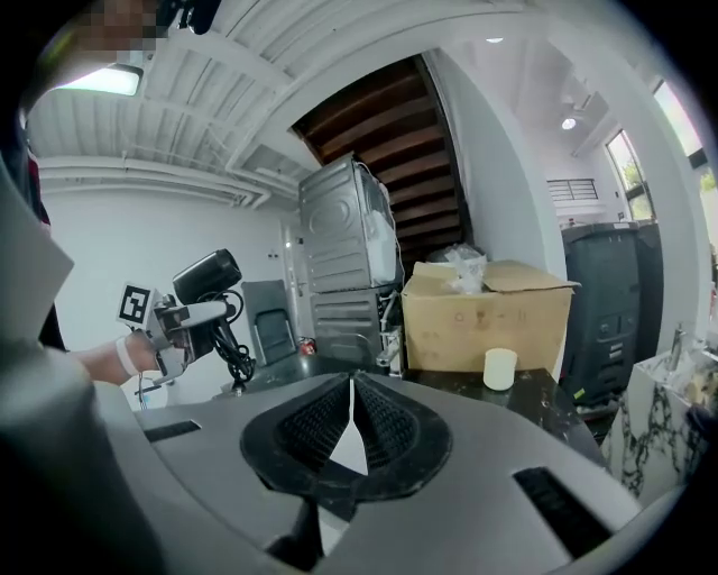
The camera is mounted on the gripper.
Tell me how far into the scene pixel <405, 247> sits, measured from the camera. Depth: 248.6 centimeters.
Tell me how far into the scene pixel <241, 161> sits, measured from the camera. Depth: 138.5 centimeters.
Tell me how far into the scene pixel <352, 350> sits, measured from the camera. Depth: 102.1 centimeters.
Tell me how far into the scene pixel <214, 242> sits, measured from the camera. Depth: 183.6 centimeters.
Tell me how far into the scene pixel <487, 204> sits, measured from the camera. Depth: 115.3 centimeters.
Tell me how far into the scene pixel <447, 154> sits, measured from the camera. Depth: 133.6 centimeters.
